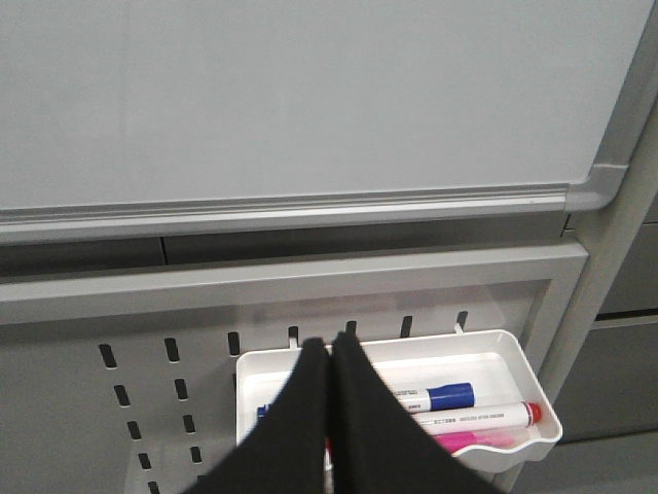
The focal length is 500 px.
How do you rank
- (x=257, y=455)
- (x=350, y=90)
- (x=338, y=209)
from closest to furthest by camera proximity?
(x=257, y=455) < (x=350, y=90) < (x=338, y=209)

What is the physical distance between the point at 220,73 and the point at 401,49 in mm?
94

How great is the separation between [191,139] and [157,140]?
0.058ft

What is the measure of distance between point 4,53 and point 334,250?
0.692ft

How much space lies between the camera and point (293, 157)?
291mm

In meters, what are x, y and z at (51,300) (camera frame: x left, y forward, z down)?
(0.162, 0.293, 0.037)

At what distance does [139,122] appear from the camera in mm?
264

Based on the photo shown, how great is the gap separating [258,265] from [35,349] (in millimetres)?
155

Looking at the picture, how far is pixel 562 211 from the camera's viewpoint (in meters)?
0.327

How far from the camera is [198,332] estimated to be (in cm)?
34.5

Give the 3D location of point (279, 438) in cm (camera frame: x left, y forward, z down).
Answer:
(0.8, 7.5, 3.0)

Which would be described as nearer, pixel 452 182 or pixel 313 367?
pixel 313 367

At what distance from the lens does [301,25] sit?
247mm

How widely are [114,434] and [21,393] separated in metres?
0.077

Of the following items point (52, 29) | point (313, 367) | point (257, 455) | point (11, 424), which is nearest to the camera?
point (257, 455)

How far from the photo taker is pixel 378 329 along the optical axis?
14.89 inches

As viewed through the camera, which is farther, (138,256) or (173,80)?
(138,256)

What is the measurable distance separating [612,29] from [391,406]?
10.64 inches

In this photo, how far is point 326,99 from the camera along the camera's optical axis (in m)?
0.272

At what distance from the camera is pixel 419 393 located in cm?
34.3

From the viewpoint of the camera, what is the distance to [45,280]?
30.2 cm

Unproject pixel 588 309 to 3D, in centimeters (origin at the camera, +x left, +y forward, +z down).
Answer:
(-19.4, 38.5, 5.5)

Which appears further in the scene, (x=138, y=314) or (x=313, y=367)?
(x=138, y=314)
